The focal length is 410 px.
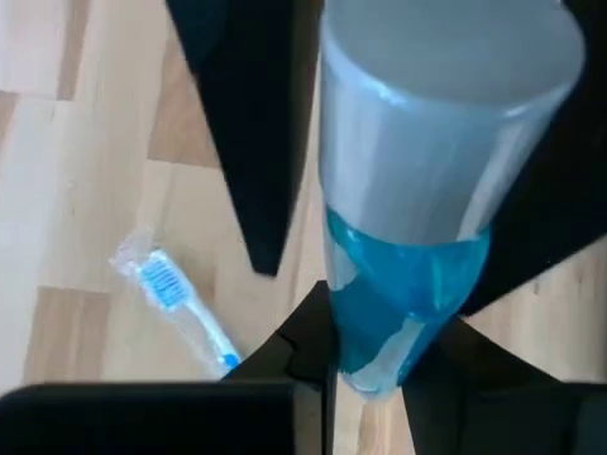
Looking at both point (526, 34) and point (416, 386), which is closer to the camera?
point (526, 34)

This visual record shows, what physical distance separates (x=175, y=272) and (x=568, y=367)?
22.4 cm

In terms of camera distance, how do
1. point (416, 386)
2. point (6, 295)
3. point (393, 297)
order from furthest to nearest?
point (6, 295) > point (416, 386) > point (393, 297)

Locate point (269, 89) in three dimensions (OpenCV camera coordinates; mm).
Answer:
(-4, -15, 46)

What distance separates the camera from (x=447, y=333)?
0.241ft

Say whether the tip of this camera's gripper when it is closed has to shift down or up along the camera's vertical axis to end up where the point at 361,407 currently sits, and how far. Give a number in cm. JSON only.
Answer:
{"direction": "down", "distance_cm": 7.9}

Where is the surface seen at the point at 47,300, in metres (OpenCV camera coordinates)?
(-0.132, 0.038, 0.219)

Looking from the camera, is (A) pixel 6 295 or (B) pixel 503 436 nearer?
(B) pixel 503 436

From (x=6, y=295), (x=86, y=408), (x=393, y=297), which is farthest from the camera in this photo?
(x=6, y=295)

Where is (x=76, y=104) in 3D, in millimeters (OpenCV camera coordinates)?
(-122, -67, 228)

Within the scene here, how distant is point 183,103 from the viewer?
23.0cm

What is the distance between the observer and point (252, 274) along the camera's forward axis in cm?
22.4

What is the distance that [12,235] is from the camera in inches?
8.72

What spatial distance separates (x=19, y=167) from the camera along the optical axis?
22.4 centimetres

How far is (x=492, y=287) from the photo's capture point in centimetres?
6.0

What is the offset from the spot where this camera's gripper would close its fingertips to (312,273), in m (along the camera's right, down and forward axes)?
(-0.012, 0.006, 0.117)

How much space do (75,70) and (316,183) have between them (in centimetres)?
14.5

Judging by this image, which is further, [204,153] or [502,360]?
[204,153]

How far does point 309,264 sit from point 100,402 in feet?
0.624

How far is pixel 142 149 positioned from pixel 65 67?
0.202 ft

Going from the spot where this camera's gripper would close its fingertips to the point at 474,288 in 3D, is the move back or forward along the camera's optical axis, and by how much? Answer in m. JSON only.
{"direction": "back", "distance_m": 0.047}

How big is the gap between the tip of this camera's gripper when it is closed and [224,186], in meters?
0.139

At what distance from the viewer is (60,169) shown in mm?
225

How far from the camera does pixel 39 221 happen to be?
222 mm

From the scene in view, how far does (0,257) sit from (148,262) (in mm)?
80

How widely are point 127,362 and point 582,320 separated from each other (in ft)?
0.833

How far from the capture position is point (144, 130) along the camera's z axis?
0.748ft
